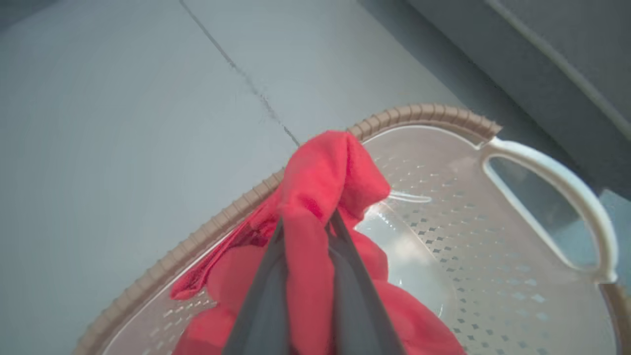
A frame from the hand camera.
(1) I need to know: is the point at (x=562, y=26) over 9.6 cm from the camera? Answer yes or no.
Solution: yes
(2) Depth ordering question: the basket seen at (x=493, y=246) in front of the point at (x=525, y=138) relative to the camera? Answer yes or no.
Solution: yes
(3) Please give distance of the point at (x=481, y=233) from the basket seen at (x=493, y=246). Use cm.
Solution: 1.2 cm
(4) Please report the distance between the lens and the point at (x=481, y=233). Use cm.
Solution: 18.9 cm
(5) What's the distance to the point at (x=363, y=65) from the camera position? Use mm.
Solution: 382 mm
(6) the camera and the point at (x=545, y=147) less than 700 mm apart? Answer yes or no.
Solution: yes
